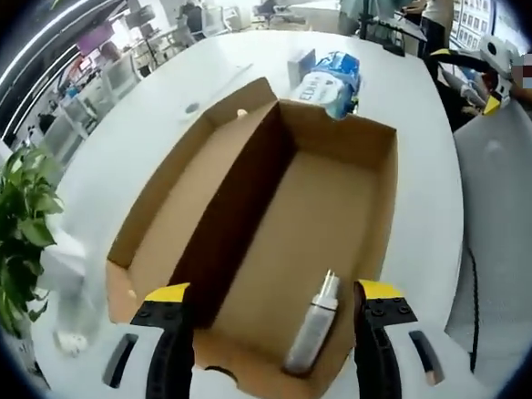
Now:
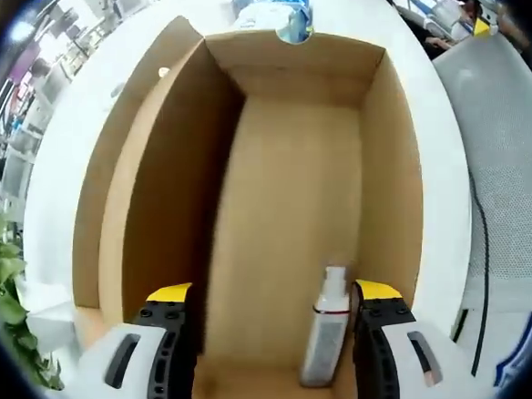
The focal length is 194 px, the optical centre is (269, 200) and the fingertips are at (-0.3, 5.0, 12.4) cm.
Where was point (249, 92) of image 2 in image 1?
[300, 146]
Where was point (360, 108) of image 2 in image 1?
[377, 172]
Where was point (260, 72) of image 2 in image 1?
[310, 133]
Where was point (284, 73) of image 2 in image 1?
[327, 137]
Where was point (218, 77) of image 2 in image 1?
[280, 131]
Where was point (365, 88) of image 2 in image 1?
[382, 157]
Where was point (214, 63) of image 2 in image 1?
[280, 120]
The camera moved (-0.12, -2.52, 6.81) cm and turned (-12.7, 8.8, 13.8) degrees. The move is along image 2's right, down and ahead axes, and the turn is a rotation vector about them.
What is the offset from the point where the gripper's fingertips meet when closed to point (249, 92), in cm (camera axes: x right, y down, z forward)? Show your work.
Same point in image 1: (300, 146)
Lens distortion: too large to triangulate
Depth ≈ 18.4 cm
Right of the camera ≈ -2.2 cm
Down from the camera ≈ -11.6 cm
Offset = (right, down, depth) - fingertips = (-2.2, -11.6, 18.4) - (-0.3, 5.0, 12.4) = (-1.9, -16.6, 6.0) cm
Between the fingers? no
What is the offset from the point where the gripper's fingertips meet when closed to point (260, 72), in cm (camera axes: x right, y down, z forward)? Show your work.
Same point in image 1: (310, 133)
Lens distortion: too large to triangulate
Depth ≈ 15.2 cm
Right of the camera ≈ -0.8 cm
Down from the camera ≈ -11.9 cm
Offset = (right, down, depth) - fingertips = (-0.8, -11.9, 15.2) - (-0.3, 5.0, 12.4) = (-0.5, -16.9, 2.8) cm
Between the fingers? no
